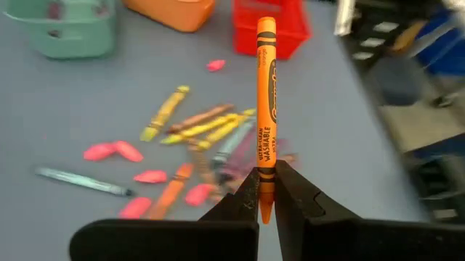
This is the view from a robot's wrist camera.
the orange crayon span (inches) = 3.3
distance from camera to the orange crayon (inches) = 3.8
